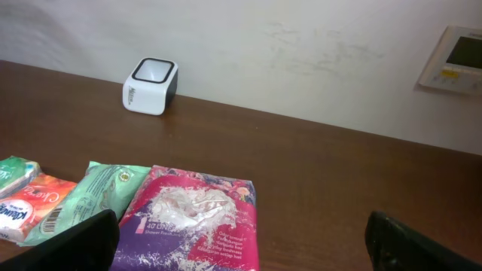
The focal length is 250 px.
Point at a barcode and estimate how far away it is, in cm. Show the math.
Pixel: (50, 219)
Opposite edges: (46, 231), (54, 209)
Size in the image = √((54 - 46)² + (231 - 209)²) = 23 px
True size ≈ 2.1 cm
Depth = focal length · true size / size in the image = 250 · 2.1 / 23 = 22.8 cm
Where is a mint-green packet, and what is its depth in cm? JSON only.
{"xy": [104, 191], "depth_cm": 26.7}
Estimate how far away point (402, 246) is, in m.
0.073
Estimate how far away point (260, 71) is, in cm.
58.2
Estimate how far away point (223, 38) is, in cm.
55.6
